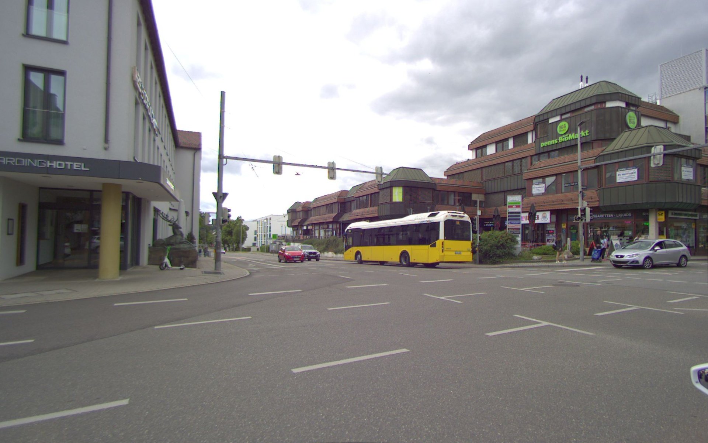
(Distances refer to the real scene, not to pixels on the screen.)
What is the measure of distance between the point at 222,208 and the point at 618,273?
17.9 metres

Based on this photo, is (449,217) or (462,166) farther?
(462,166)

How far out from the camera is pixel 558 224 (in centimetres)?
3282

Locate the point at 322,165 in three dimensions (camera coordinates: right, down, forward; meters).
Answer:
(-2.00, -3.24, 20.85)

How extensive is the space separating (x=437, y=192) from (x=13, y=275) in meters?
40.3

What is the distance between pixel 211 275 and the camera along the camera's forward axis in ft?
48.4

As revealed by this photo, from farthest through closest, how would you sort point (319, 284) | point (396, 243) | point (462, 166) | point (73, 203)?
point (462, 166), point (396, 243), point (73, 203), point (319, 284)

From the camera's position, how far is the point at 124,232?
1504 cm

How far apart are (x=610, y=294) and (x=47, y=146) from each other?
16.9m

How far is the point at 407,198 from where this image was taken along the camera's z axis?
42.7m

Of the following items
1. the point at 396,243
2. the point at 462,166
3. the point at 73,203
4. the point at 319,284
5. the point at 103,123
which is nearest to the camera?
the point at 319,284

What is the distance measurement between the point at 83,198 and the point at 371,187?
35.5 m

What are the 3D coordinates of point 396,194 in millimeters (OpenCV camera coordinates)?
(4645, -3326, 42645)

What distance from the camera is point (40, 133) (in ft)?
38.9

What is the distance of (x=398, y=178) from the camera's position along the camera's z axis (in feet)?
139

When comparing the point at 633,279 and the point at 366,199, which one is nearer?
the point at 633,279

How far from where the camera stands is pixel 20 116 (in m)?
11.6

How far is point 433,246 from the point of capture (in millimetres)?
21278

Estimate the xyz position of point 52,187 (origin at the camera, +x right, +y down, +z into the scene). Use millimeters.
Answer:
(-11835, -1358, 14126)

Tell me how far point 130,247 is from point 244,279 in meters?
6.41

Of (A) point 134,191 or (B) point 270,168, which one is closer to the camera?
(A) point 134,191

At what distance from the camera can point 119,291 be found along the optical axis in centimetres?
1011

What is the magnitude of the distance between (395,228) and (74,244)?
64.4 feet
